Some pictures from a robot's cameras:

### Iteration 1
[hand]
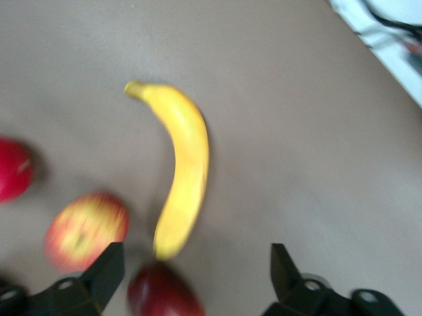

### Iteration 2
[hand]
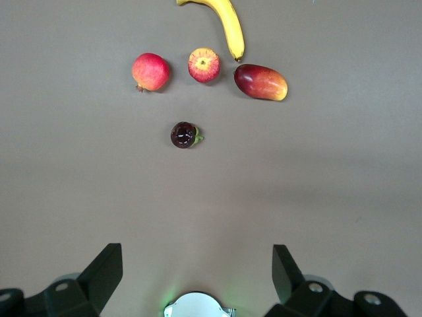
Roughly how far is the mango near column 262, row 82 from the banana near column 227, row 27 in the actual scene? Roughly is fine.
~0.14 m
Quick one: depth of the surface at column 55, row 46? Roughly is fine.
Somewhere near 0.61 m.
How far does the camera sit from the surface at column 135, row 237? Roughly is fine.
The surface at column 135, row 237 sits about 0.70 m away.
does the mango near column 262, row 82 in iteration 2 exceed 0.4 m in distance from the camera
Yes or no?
Yes.
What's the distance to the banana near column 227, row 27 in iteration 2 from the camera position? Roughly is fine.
Depth: 0.55 m.
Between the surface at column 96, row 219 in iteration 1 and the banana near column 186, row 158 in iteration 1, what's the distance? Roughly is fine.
They're about 0.10 m apart.
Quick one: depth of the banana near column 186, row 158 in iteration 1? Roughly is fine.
That's 0.25 m.
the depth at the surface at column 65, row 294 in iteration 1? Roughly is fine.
About 0.10 m from the camera.
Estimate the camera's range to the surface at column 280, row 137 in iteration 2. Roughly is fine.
It's roughly 0.62 m from the lens.
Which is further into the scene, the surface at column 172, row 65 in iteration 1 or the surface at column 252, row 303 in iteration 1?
It would be the surface at column 252, row 303 in iteration 1.
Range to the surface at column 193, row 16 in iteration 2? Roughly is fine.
It's about 0.58 m away.
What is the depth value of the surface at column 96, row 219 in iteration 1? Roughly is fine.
I'd say 0.24 m.
